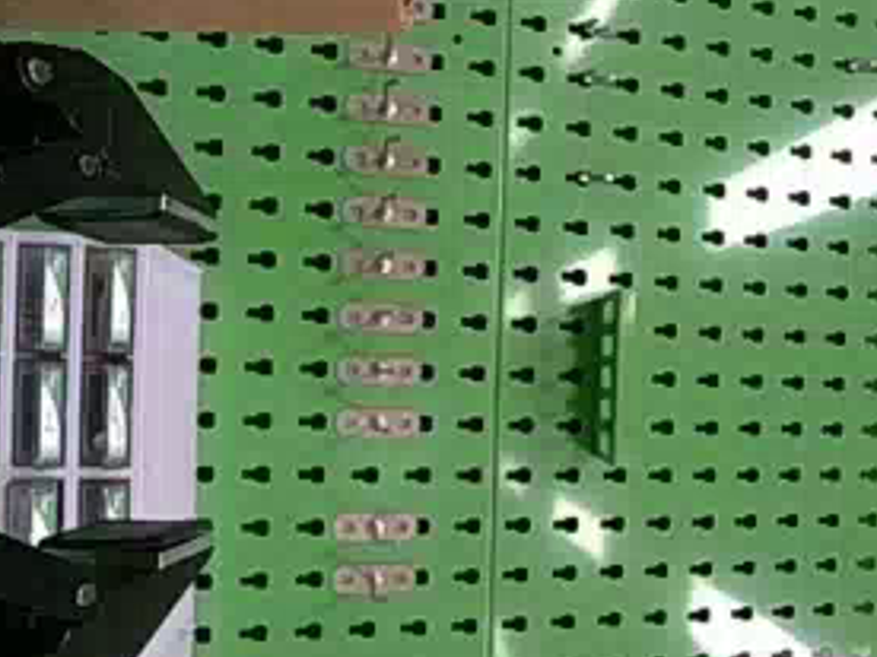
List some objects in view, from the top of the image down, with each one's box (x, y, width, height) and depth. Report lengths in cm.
metal pegboard hook: [569, 70, 70, 22]; 77.1 cm
metal pegboard hook: [378, 76, 22, 45]; 72.6 cm
metal pegboard hook: [362, 568, 26, 32]; 72.5 cm

